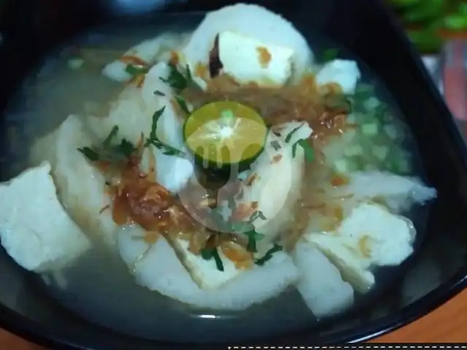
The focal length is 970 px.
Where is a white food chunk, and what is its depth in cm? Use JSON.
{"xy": [184, 286], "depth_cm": 31.2}
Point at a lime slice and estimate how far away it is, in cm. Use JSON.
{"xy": [225, 133], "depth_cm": 33.2}
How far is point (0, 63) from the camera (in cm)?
36.7
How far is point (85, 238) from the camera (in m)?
0.325
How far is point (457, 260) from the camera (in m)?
0.308
